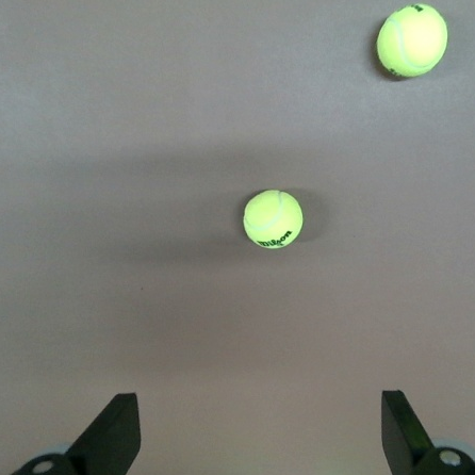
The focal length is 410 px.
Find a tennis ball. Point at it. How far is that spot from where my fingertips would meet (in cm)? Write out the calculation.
Where the fingertips would meet: pixel (260, 398), depth ≈ 16.4 cm
Tennis ball: pixel (411, 36), depth ≈ 39.5 cm
Forward = object depth − fingertip depth = 39.5 − 16.4 = 23.1 cm
Right of the fingertips ≈ 13.0 cm
Down from the fingertips ≈ -26.4 cm
Total distance = √(forward² + right² + down²) = √(23.1² + 13.0² + (-26.4)²) = 37.4 cm
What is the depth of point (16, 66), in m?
0.47
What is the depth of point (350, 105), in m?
0.47
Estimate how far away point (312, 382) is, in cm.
59.1
